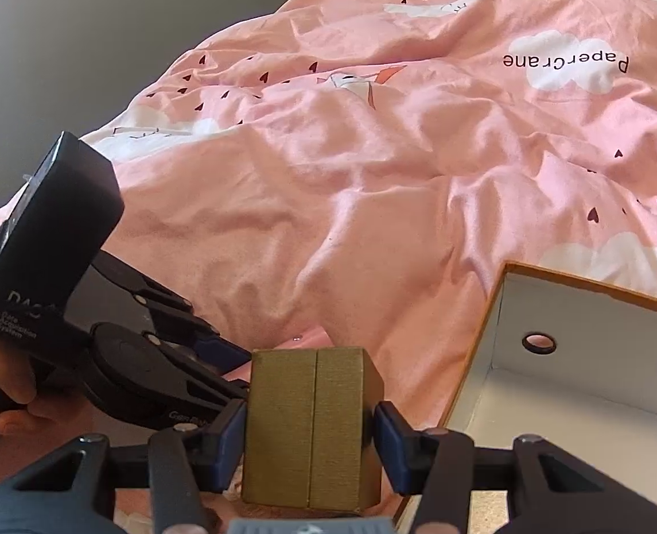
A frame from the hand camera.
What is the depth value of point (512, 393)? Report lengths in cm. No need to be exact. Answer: I'd say 28 cm.
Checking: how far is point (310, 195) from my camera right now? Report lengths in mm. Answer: The depth is 341 mm.
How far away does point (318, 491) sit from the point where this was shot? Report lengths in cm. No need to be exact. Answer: 12 cm or so.
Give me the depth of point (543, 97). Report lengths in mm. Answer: 454 mm, roughly.
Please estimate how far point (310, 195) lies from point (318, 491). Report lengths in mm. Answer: Close to 256 mm.
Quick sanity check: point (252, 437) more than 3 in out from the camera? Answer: Yes
